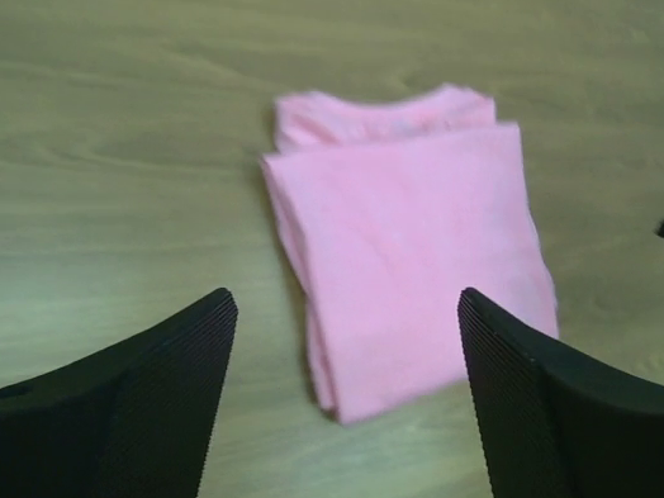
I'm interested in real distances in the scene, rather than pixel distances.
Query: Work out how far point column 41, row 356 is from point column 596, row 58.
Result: The Euclidean distance from point column 41, row 356 to point column 596, row 58 measures 23.3 in.
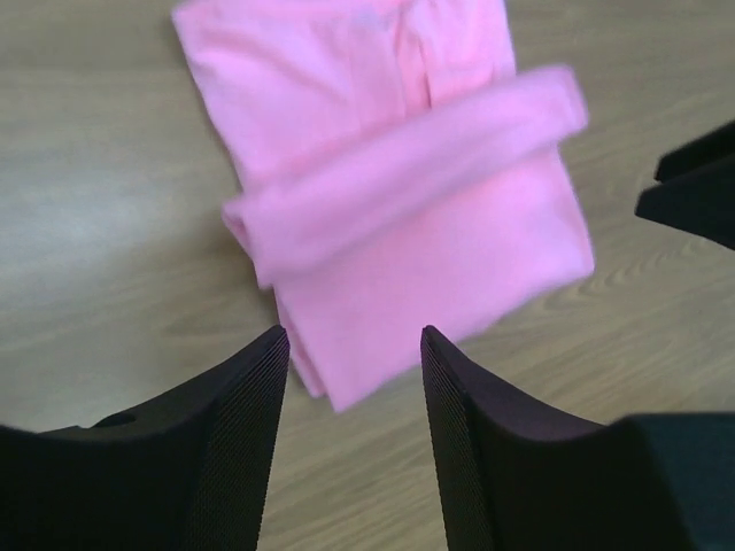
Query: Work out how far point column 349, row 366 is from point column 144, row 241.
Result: The Euclidean distance from point column 349, row 366 to point column 144, row 241 measures 5.1 in.
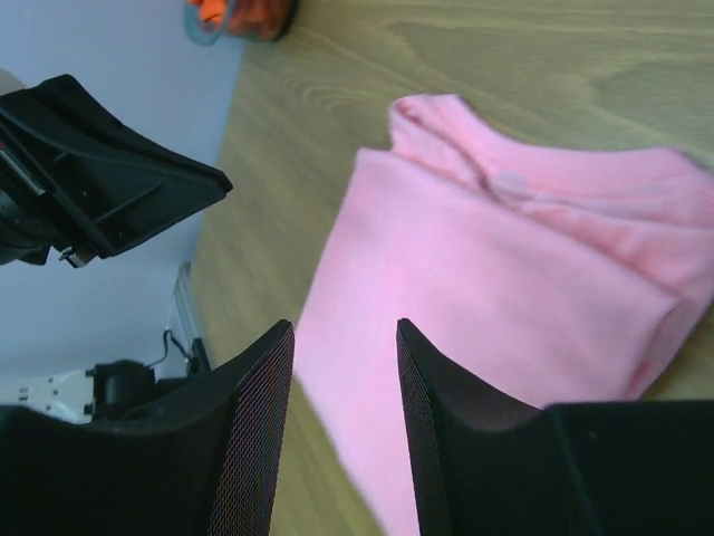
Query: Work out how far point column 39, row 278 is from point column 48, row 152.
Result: The Euclidean distance from point column 39, row 278 to point column 48, row 152 measures 22.4 in.
